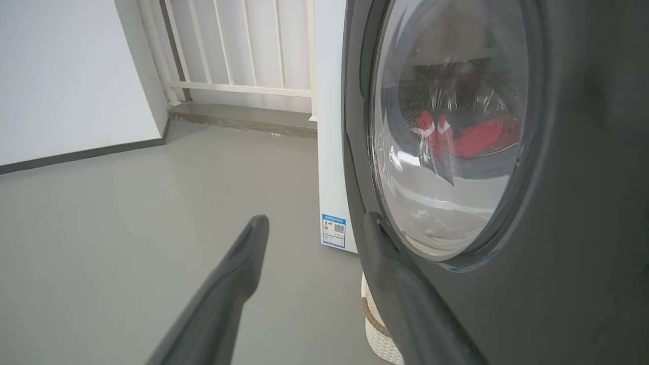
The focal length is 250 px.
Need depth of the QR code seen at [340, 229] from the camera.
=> It's roughly 64.7 cm from the lens.
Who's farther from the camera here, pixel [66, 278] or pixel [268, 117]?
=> Pixel [268, 117] sits farther back.
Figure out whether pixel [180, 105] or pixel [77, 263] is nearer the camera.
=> Pixel [77, 263], by the look of it.
